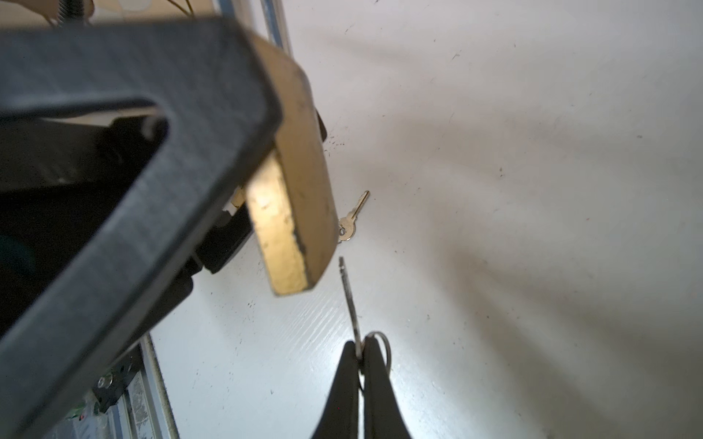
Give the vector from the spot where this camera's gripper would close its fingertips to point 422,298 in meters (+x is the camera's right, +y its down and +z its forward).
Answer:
(0.042, 0.002, 0.068)

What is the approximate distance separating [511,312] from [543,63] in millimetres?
160

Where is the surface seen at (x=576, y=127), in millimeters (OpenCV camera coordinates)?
(134, -50, 152)

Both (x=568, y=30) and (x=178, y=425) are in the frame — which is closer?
(x=568, y=30)

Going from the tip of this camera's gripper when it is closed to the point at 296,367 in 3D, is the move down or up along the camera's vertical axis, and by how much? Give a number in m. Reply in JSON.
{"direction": "down", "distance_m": 0.060}

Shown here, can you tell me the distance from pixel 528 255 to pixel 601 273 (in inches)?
1.27

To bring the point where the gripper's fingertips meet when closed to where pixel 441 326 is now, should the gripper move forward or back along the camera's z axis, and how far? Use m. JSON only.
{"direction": "forward", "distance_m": 0.059}

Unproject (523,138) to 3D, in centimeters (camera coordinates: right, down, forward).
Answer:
(10.8, -4.6, 16.4)

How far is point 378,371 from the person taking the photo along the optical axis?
7.4cm

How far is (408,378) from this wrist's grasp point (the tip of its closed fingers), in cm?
8.1

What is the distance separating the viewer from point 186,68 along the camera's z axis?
0.111 ft

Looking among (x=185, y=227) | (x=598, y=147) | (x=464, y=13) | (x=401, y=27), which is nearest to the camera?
(x=185, y=227)

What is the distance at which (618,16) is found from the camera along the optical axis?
6.28 inches

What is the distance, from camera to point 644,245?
0.408ft

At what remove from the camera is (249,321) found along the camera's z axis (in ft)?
0.722

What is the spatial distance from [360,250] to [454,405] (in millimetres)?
106

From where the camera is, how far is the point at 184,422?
0.721 ft

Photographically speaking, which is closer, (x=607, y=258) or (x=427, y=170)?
(x=607, y=258)

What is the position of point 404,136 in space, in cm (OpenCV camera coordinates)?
(3.6, -6.0, 20.4)

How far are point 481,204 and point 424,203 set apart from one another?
0.037 meters

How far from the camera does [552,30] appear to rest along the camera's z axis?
0.176 m

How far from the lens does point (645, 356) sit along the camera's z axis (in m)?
0.114

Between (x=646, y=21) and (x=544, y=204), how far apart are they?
0.126m

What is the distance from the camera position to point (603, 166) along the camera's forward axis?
0.462 feet

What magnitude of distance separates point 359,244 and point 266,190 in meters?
0.153

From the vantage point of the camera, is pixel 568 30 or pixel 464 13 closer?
pixel 568 30

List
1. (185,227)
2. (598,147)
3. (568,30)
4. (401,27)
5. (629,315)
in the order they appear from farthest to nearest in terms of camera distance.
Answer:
1. (401,27)
2. (568,30)
3. (598,147)
4. (629,315)
5. (185,227)
